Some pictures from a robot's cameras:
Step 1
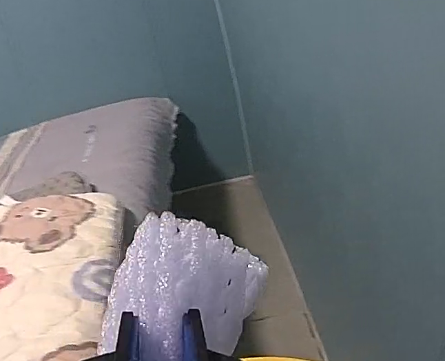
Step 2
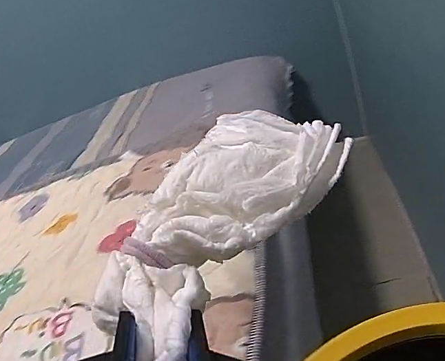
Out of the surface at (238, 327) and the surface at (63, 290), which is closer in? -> the surface at (238, 327)
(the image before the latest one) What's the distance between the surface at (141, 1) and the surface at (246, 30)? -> approx. 24.2 inches
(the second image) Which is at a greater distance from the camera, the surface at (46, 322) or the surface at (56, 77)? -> the surface at (56, 77)
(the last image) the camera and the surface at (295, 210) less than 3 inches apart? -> no
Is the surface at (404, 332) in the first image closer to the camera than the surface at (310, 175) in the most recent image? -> no
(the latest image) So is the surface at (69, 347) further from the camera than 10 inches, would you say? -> yes
